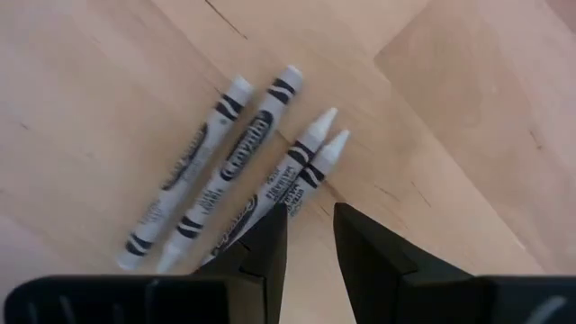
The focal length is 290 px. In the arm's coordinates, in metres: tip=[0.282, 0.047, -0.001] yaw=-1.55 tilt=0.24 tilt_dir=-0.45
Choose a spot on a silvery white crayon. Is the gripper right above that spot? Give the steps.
Silvery white crayon: at (301, 153)
Spot straight below the gripper: (309, 204)
Gap right in the image ≈ -0.005 m
Gap up in the image ≈ 0.022 m
Image right, in the arm's axes = (cos(yaw), sin(yaw)) = (cos(-1.55), sin(-1.55)) = (0.021, -1.000)
Image up, in the arm's axes = (-sin(yaw), cos(yaw)) = (1.000, 0.021)
Move = gap right * image right + gap up * image up = -0.005 * (0.021, -1.000) + 0.022 * (1.000, 0.021) = (0.022, 0.005) m
New position = tip + move = (0.282, 0.047) + (0.022, 0.005) = (0.304, 0.052) m
Length of the move = sqrt(0.022^2 + 0.005^2) = 0.023 m
Lined up (within 0.02 m)? 0.023 >= 0.02, so no
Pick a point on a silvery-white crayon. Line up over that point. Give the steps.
Silvery-white crayon: at (214, 129)
Spot straight below the gripper: (309, 204)
Gap right in the image ≈ -0.036 m
Gap up in the image ≈ 0.031 m
Image right, in the arm's axes = (cos(yaw), sin(yaw)) = (cos(-1.55), sin(-1.55)) = (0.021, -1.000)
Image up, in the arm's axes = (-sin(yaw), cos(yaw)) = (1.000, 0.021)
Move = gap right * image right + gap up * image up = -0.036 * (0.021, -1.000) + 0.031 * (1.000, 0.021) = (0.030, 0.037) m
New position = tip + move = (0.282, 0.047) + (0.030, 0.037) = (0.312, 0.084) m
Length of the move = sqrt(0.030^2 + 0.037^2) = 0.048 m
Lined up before moving (within 0.02 m)? 0.048 >= 0.02, so no
